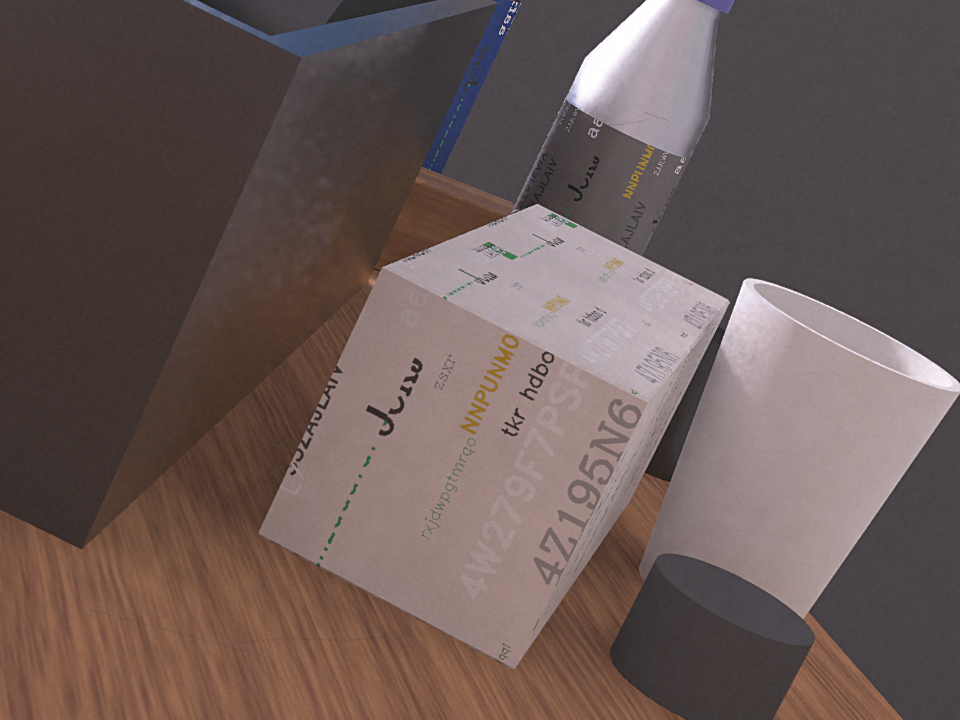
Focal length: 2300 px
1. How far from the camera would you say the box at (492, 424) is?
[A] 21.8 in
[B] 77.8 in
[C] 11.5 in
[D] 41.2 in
[A]
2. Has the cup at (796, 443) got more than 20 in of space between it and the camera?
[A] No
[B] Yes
[B]
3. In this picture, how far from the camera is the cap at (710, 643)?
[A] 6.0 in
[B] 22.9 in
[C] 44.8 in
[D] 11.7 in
[B]
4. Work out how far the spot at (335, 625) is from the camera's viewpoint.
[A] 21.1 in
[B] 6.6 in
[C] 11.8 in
[A]
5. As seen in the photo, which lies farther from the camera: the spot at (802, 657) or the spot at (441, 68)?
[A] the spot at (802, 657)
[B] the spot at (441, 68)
[B]
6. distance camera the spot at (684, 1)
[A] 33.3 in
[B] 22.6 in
[A]
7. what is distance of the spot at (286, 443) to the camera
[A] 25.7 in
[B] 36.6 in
[A]
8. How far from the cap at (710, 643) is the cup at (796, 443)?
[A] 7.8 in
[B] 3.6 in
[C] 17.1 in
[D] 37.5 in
[B]
